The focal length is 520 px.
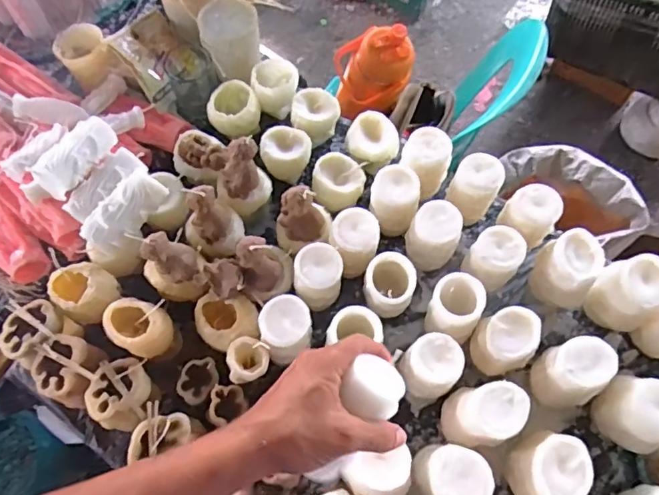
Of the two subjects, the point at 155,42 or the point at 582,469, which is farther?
the point at 155,42

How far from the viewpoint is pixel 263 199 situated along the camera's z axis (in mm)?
705

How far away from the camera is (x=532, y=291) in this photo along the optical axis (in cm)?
69.2

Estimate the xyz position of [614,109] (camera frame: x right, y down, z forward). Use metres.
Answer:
(0.897, -0.434, 1.630)

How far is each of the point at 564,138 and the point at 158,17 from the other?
129.1 cm

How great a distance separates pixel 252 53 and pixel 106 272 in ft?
1.282

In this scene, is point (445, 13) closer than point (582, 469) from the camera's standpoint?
No

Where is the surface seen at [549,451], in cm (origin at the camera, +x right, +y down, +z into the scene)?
(22.7, 21.1, 53.3)

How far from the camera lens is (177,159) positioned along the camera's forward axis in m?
0.711

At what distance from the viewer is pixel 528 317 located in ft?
1.930

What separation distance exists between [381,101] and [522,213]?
46.4 cm

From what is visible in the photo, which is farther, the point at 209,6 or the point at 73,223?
the point at 209,6

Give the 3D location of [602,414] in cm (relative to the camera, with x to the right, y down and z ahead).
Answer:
(31.9, 19.5, 60.3)

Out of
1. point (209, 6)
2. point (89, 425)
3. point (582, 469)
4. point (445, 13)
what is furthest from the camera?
point (445, 13)

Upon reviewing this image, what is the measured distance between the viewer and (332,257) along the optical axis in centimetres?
61.7

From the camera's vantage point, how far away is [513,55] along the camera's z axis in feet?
3.063

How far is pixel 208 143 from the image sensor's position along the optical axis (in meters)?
0.700

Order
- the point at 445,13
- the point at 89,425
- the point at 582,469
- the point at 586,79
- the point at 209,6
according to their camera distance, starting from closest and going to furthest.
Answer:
1. the point at 582,469
2. the point at 89,425
3. the point at 209,6
4. the point at 586,79
5. the point at 445,13

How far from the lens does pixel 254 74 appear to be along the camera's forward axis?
77.5 cm

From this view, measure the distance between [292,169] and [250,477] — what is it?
471 millimetres

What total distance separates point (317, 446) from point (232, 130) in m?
0.529

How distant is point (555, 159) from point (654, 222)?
710 mm

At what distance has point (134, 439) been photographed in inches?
21.87
